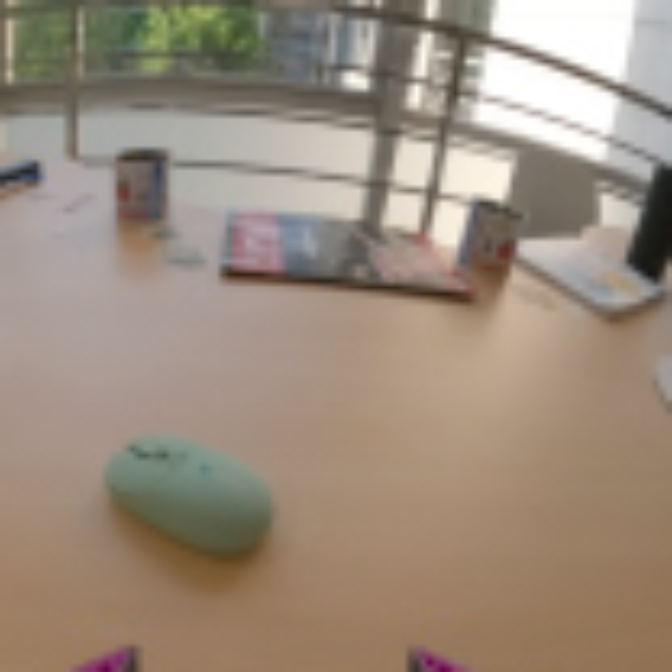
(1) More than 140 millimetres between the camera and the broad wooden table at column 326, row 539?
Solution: yes
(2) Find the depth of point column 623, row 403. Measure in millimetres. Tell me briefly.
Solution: Estimated at 500 millimetres.
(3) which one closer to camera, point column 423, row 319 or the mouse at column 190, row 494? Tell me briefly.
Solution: The mouse at column 190, row 494 is closest.
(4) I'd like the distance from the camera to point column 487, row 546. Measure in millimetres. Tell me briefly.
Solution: Point column 487, row 546 sits about 318 millimetres away.
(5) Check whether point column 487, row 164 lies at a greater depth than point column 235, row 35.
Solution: yes
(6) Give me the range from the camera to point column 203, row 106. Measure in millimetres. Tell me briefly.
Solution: That's 1856 millimetres.
